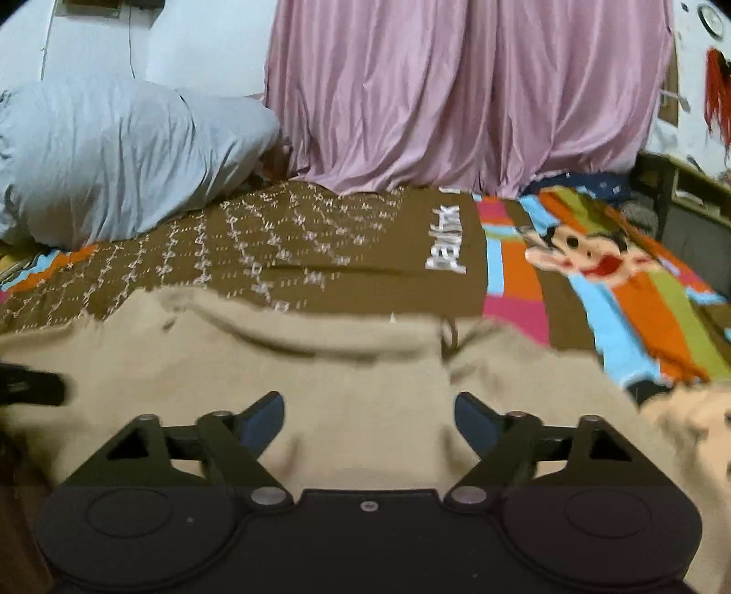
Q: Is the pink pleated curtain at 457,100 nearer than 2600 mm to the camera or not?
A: Yes.
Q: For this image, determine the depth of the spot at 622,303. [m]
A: Approx. 0.427 m.
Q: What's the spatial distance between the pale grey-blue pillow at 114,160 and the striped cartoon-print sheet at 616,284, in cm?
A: Approx. 108.9 cm.
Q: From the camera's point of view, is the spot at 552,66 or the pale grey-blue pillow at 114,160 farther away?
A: The spot at 552,66.
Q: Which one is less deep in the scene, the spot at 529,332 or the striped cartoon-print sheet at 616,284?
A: The spot at 529,332.
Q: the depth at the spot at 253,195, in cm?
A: Approx. 96.4 cm.
